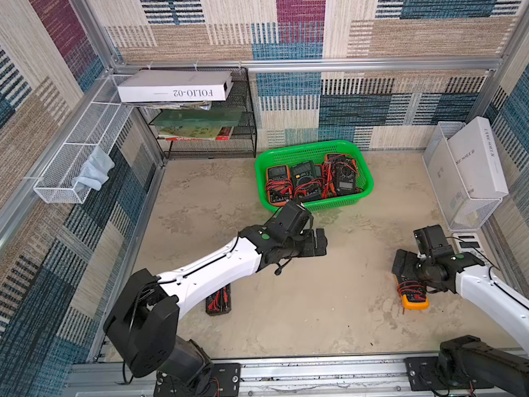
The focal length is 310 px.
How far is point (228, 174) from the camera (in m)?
1.187
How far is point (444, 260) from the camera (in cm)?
63.6
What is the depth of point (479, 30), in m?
0.899
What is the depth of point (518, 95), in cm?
92.6
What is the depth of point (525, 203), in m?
0.906
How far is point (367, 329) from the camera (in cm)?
82.5
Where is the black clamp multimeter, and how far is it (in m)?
(344, 169), 0.997 m
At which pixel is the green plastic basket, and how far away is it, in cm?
(314, 151), 114.4 cm
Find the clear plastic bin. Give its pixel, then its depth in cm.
(460, 212), 94.4 cm
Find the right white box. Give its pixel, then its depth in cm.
(474, 151), 95.2 cm
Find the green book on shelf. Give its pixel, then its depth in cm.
(186, 116), 101.0 cm
